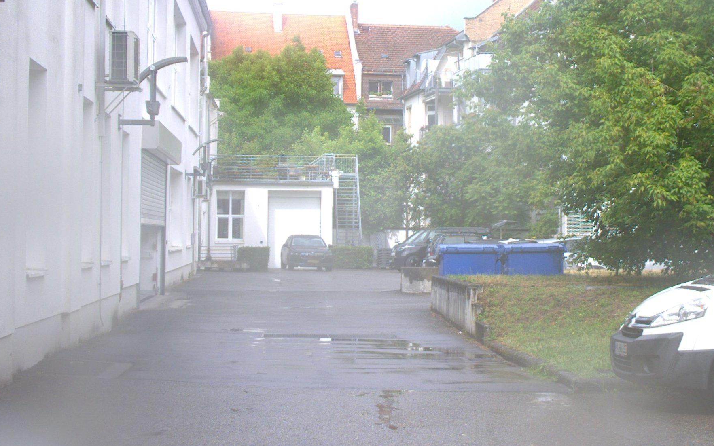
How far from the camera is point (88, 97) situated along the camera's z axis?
56.2 feet

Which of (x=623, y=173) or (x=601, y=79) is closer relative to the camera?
(x=623, y=173)

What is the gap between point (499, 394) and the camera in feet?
43.5

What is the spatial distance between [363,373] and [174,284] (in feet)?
65.0

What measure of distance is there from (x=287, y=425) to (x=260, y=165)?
58.4 metres

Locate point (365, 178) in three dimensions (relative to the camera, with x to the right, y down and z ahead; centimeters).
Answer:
(45, -230, 7215)

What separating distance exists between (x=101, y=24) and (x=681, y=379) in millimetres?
10313

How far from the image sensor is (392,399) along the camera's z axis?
41.7 feet

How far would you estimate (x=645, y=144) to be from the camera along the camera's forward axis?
19.4m

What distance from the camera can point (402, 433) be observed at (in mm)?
10318

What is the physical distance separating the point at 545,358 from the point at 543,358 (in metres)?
0.15

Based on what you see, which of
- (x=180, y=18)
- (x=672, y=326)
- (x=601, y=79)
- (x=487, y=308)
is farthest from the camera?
(x=180, y=18)

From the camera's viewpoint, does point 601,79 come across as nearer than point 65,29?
No

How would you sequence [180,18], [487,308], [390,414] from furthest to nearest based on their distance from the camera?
[180,18]
[487,308]
[390,414]

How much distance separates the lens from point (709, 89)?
1990 cm

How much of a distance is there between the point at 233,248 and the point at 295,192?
387 cm

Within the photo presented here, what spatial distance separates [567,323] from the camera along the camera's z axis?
19792mm

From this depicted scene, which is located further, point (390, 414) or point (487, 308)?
point (487, 308)

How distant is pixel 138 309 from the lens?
25479mm

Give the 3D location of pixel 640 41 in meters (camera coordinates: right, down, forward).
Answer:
(4.47, -2.85, 21.86)

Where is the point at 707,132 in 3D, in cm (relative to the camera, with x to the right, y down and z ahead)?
(530, -136, 2100)

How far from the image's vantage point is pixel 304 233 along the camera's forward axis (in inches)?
2529

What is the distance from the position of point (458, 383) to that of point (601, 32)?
33.2 ft
